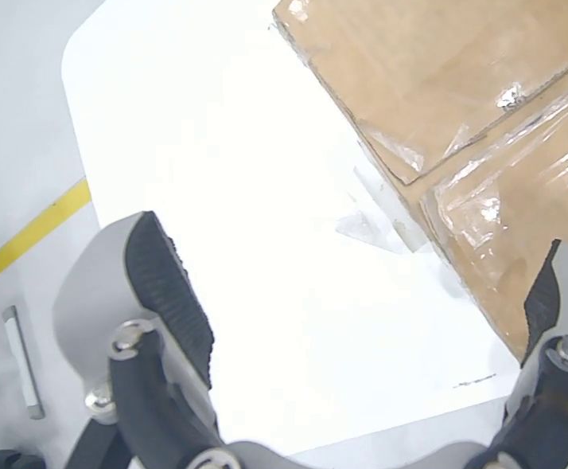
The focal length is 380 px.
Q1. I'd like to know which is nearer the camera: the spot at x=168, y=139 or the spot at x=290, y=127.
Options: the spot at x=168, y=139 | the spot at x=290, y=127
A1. the spot at x=290, y=127

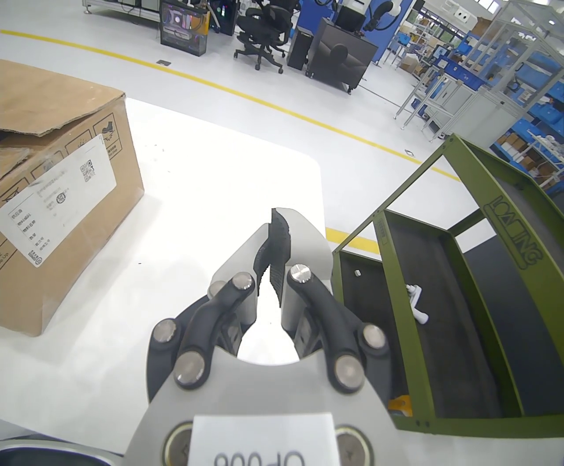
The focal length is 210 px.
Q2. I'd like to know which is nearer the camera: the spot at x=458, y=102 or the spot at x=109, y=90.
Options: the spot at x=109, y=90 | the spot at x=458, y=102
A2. the spot at x=109, y=90

